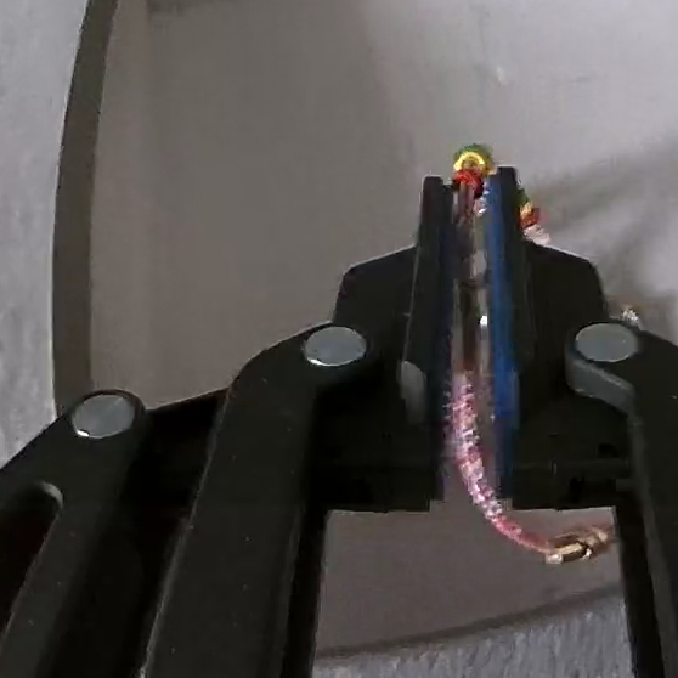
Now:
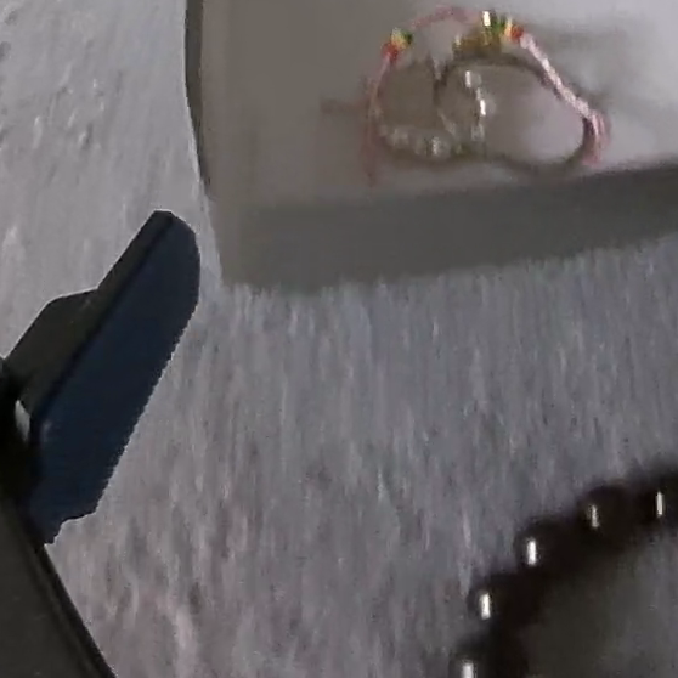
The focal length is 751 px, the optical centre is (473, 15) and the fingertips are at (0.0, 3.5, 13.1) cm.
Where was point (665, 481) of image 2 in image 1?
out of view
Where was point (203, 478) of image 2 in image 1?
out of view
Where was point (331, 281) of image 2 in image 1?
[325, 661]
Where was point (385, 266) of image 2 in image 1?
[395, 641]
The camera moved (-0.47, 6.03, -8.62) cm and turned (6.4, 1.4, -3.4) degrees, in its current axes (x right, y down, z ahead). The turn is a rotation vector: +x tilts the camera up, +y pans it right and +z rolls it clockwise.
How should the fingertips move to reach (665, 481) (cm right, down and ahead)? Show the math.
Same point in image 1: out of view, so can't triangulate
Estimated depth ≈ 13.1 cm
Right of the camera ≈ 4.0 cm
Down from the camera ≈ 9.7 cm
Offset = (right, down, depth) - fingertips = (4.0, 9.7, 13.1) - (0.0, 3.5, 13.1) = (4.0, 6.2, 0.0) cm
Is that point where the fingertips would close? no
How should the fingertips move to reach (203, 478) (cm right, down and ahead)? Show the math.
Same point in image 1: out of view, so can't triangulate
Estimated depth ≈ 12.7 cm
Right of the camera ≈ -5.6 cm
Down from the camera ≈ 9.6 cm
Offset = (right, down, depth) - fingertips = (-5.6, 9.6, 12.7) - (0.0, 3.5, 13.1) = (-5.6, 6.1, -0.4) cm
Is that point where the fingertips would close? no
